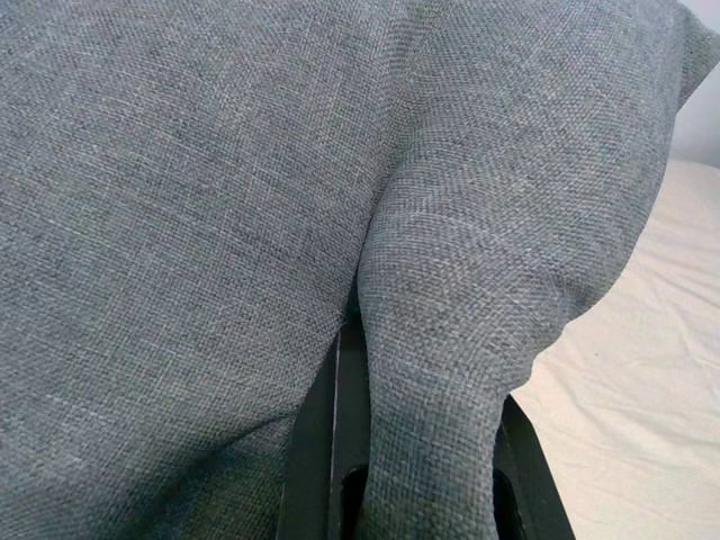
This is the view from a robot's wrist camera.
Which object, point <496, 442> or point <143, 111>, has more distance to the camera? point <143, 111>
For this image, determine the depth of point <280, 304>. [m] 0.089
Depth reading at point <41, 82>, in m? 0.083
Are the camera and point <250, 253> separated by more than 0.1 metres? nope
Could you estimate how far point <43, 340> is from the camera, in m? 0.071
